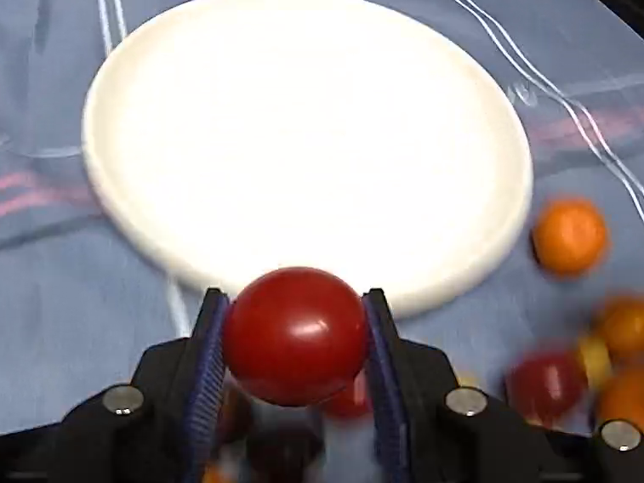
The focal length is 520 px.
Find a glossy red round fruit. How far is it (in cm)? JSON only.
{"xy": [294, 336], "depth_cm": 9.7}
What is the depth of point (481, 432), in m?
0.067
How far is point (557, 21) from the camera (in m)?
0.456
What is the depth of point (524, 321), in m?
0.245
